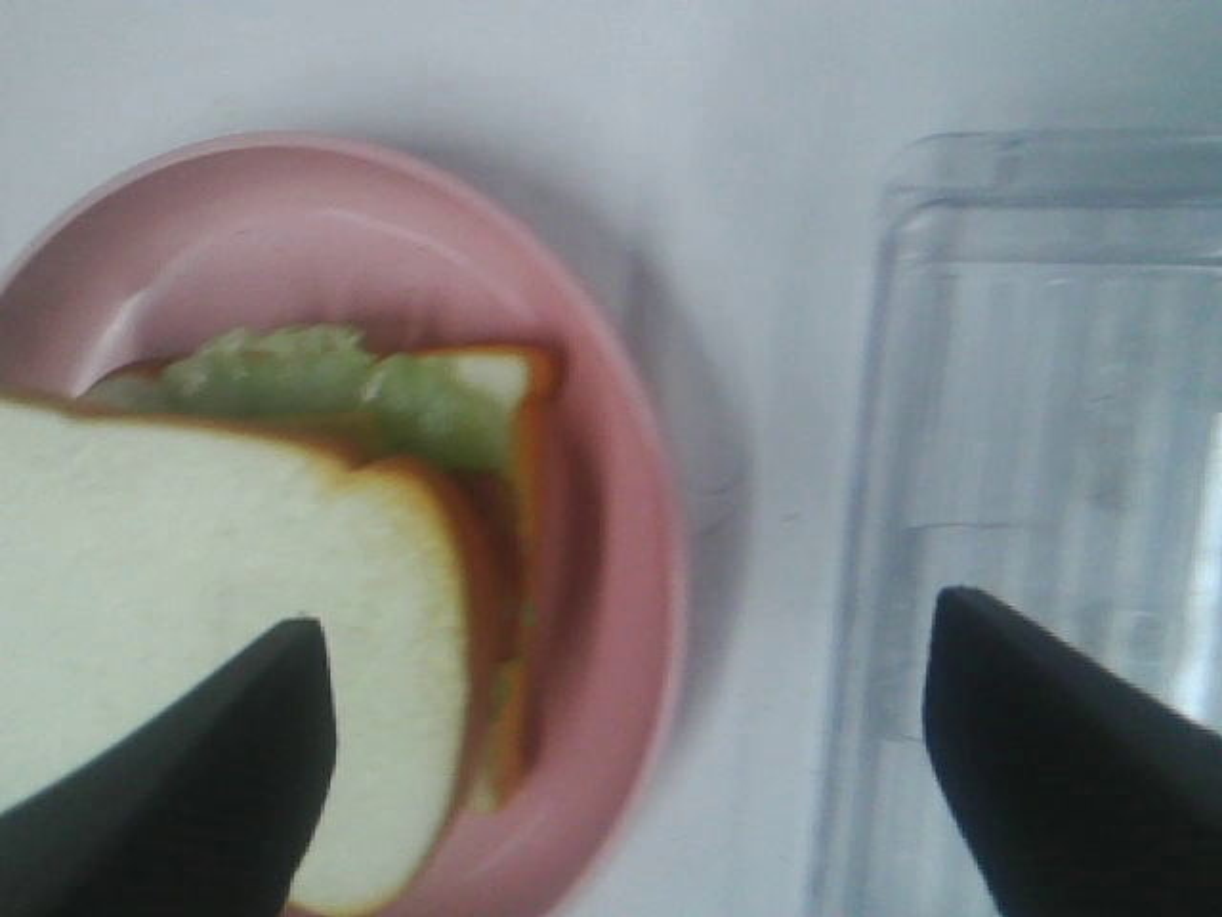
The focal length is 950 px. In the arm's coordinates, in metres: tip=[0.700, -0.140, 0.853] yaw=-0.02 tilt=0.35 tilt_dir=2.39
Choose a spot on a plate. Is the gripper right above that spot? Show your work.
Plate: at (256, 230)
Going straight down, the gripper lands at: (725, 495)
Error right in the image ≈ -0.120 m
Error up in the image ≈ 0.063 m
Image right, in the arm's axes = (cos(yaw), sin(yaw)) = (cos(-0.02), sin(-0.02)) = (1.000, -0.020)
Image up, in the arm's axes = (-sin(yaw), cos(yaw)) = (0.020, 1.000)
Move = error right × image right + error up × image up = -0.120 × (1.000, -0.020) + 0.063 × (0.020, 1.000) = (-0.119, 0.065) m
Target = tip + move = (0.700, -0.140) + (-0.119, 0.065) = (0.581, -0.075) m
Distance to move = √((-0.119)² + 0.065²) = 0.136 m
Lined up (within 0.02 m)? 0.136 ≥ 0.02, so no
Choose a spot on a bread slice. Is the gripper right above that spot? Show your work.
Bread slice: at (159, 539)
Going straight down, the gripper lands at: (725, 495)
Error right in the image ≈ -0.113 m
Error up in the image ≈ -0.005 m
Image right, in the arm's axes = (cos(yaw), sin(yaw)) = (cos(-0.02), sin(-0.02)) = (1.000, -0.020)
Image up, in the arm's axes = (-sin(yaw), cos(yaw)) = (0.020, 1.000)
Move = error right × image right + error up × image up = -0.113 × (1.000, -0.020) + (-0.005) × (0.020, 1.000) = (-0.113, -0.003) m
Target = tip + move = (0.700, -0.140) + (-0.113, -0.003) = (0.587, -0.143) m
Distance to move = √((-0.113)² + (-0.003)²) = 0.113 m
Lined up (within 0.02 m)? 0.113 ≥ 0.02, so no
